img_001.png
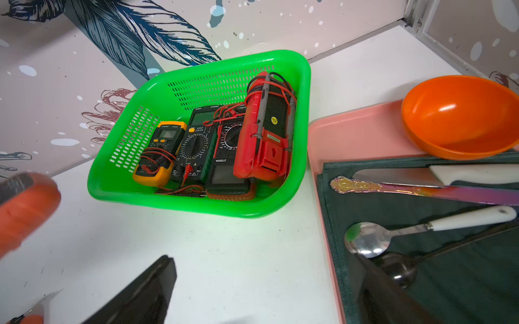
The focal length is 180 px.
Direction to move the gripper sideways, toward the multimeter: left.
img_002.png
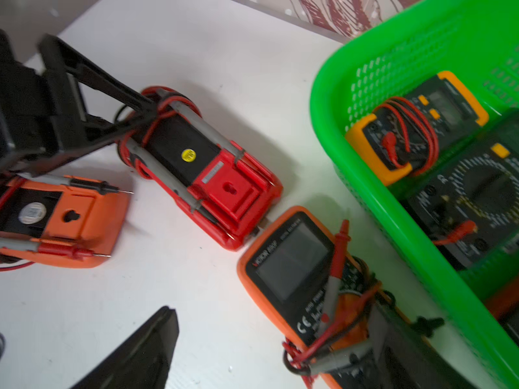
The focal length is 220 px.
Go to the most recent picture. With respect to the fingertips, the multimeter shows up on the right side of the frame.
